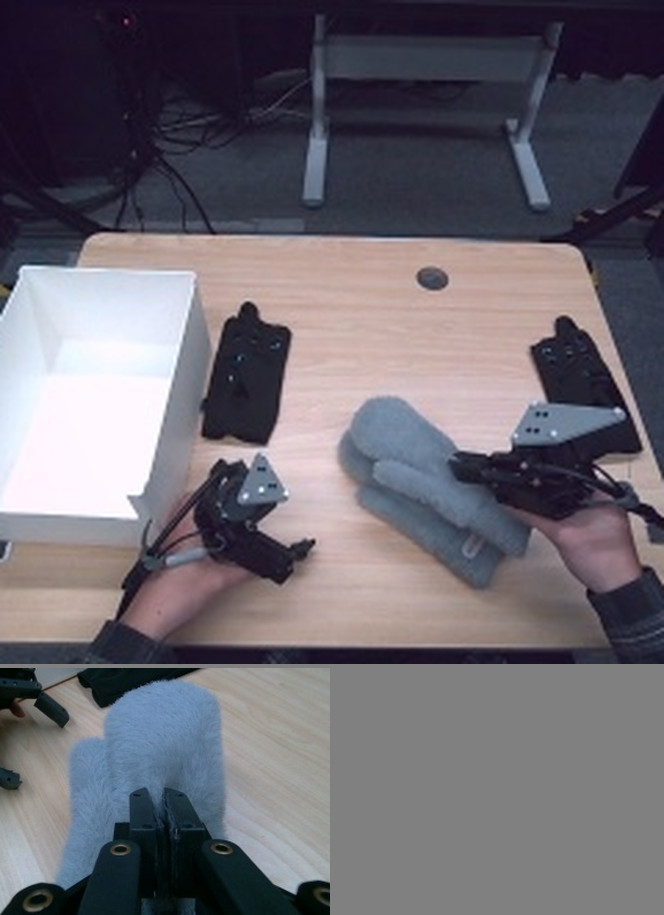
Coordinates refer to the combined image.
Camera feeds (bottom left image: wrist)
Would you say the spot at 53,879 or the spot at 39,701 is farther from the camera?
the spot at 39,701

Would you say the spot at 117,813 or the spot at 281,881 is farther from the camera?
the spot at 281,881

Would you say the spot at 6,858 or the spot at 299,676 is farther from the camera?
the spot at 299,676

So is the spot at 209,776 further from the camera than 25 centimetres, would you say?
no

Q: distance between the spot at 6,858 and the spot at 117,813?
12.6 centimetres

